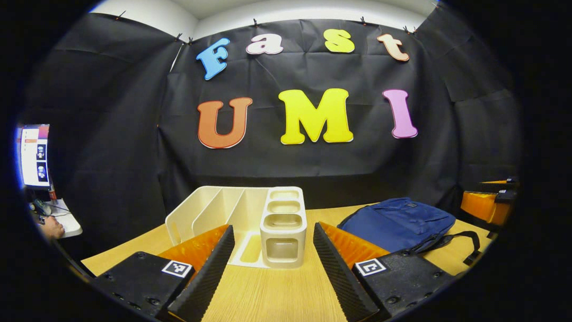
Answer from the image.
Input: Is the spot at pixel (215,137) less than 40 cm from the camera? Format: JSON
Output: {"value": false}
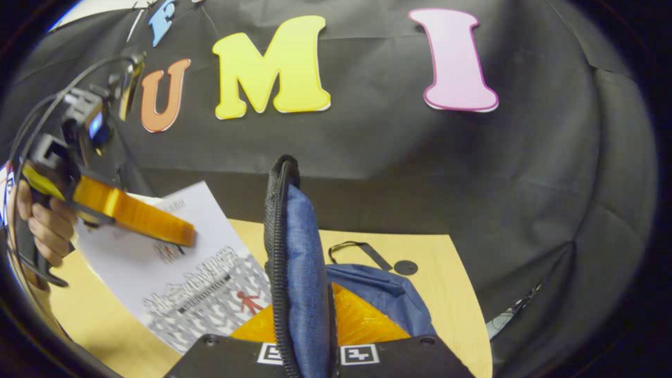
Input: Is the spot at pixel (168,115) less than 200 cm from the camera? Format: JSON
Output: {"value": true}
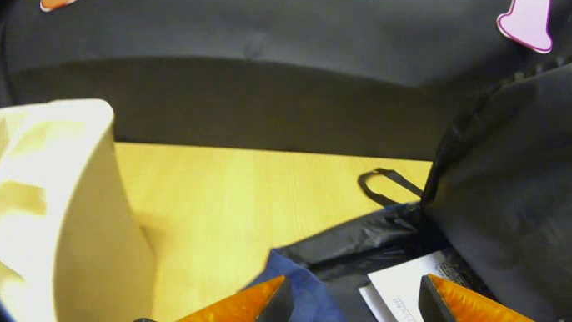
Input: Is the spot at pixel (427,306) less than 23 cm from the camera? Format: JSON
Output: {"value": true}
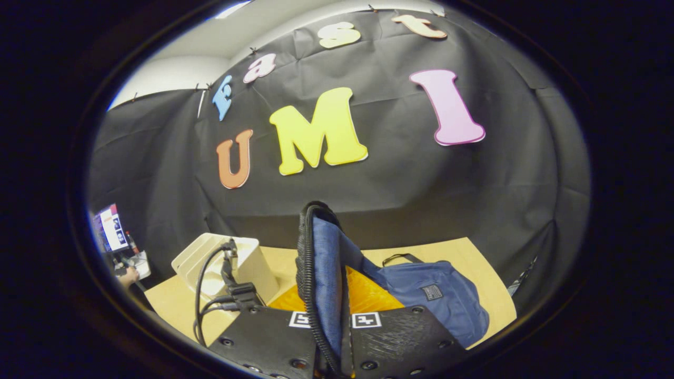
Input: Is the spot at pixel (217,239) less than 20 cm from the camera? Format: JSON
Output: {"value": false}
